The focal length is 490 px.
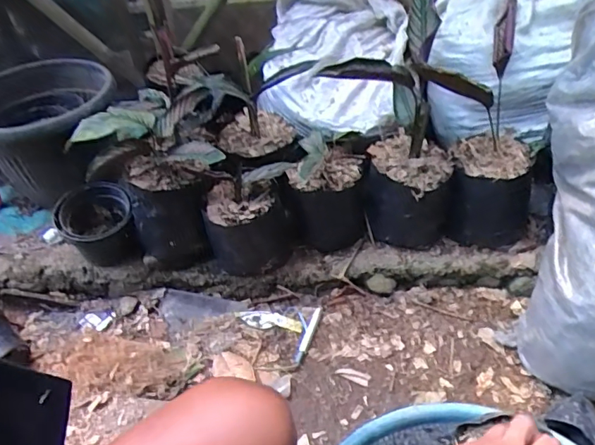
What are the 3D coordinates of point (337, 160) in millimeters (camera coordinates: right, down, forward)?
(77, -120, 955)

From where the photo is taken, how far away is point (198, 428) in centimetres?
43.2

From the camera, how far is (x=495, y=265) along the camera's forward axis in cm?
94.2

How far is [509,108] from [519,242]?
25.9 cm

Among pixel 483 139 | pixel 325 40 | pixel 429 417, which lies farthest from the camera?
pixel 325 40

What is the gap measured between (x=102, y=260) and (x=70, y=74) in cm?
49.2

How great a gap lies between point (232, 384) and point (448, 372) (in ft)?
1.70

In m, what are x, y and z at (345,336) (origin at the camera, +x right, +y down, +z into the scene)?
(0.091, 0.215, 0.931)

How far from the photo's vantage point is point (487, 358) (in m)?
0.87

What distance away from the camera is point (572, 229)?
2.446 feet

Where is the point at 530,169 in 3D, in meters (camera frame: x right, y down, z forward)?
(0.420, -0.096, 0.886)

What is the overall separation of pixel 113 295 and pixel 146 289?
0.07 m

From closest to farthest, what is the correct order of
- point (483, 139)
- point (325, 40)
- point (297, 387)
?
point (297, 387)
point (483, 139)
point (325, 40)

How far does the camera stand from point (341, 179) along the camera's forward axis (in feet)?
2.99

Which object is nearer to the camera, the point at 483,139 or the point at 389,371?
the point at 389,371

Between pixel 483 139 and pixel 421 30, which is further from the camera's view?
pixel 483 139

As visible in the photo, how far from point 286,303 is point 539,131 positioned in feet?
1.96

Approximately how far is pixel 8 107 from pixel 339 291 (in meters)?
0.87

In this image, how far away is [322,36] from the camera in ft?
3.56

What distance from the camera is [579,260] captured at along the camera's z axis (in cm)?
71.8

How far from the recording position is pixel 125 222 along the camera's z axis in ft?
3.09

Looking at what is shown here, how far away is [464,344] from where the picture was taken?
90.0 centimetres
